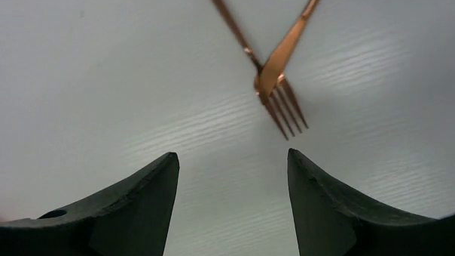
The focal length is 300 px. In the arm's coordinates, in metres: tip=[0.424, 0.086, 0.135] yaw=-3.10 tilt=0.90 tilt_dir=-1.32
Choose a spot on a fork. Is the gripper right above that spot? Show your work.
Fork: pixel (273, 108)
Where the gripper would land: (269, 141)
Offset right in the image ≈ 0.005 m
Offset up in the image ≈ 0.028 m
Image right, in the arm's axes = (cos(yaw), sin(yaw)) = (cos(-3.10), sin(-3.10)) = (-0.999, -0.042)
Image up, in the arm's axes = (-sin(yaw), cos(yaw)) = (0.042, -0.999)
Move = offset right * image right + offset up * image up = 0.005 * (-0.999, -0.042) + 0.028 * (0.042, -0.999) = (-0.004, -0.028) m
Goal = tip + move = (0.424, 0.086) + (-0.004, -0.028) = (0.420, 0.058) m
Length of the move = sqrt((-0.004)^2 + (-0.028)^2) = 0.028 m
Lined up (within 0.02 m)? 0.028 >= 0.02, so no
